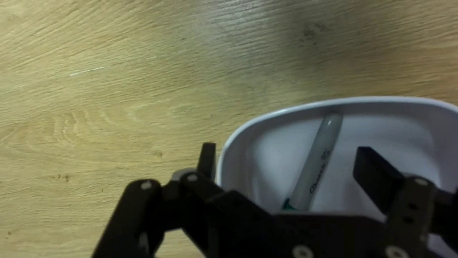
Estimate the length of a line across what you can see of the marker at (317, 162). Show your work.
Real span: about 1.7 cm
Opposite edges: (306, 158), (325, 166)
Span in the image = sqrt((325 - 306)^2 + (166 - 158)^2) = 21 px
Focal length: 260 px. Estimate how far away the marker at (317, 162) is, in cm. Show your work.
Depth = focal length * real span / span in the image = 260 * 1.7 / 21 = 21.0 cm
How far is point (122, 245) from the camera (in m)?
0.079
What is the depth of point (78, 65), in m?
0.271
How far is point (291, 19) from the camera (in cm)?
21.7
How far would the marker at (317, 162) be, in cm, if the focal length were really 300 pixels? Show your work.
Depth = focal length * real span / span in the image = 300 * 1.7 / 21 = 24.3 cm
